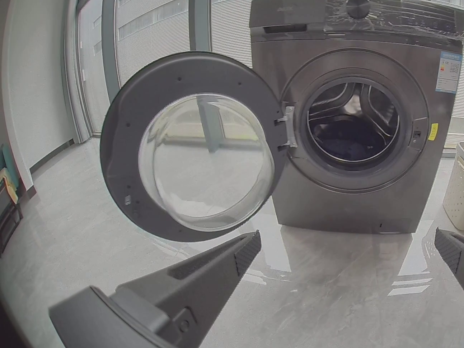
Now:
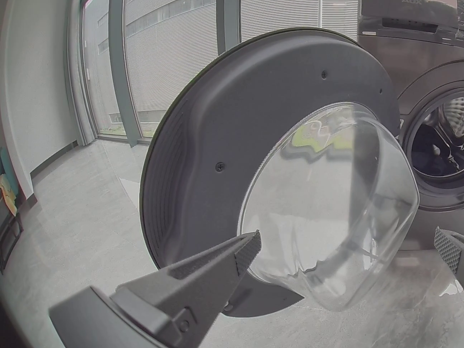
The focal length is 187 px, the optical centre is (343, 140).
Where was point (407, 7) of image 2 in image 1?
[281, 14]
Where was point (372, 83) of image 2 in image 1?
[227, 79]
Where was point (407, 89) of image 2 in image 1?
[291, 81]
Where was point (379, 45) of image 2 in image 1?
[263, 48]
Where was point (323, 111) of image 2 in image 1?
[183, 99]
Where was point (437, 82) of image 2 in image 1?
[317, 72]
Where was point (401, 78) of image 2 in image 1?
[284, 72]
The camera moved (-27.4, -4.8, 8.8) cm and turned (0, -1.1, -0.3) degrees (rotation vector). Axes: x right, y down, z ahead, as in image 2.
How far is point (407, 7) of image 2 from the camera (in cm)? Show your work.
Same point in image 1: (281, 14)
Lens distortion: too large to triangulate
Estimated depth ≈ 31.5 cm
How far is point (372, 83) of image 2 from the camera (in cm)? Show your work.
Same point in image 1: (227, 79)
Lens distortion: too large to triangulate
Estimated depth ≈ 25.4 cm
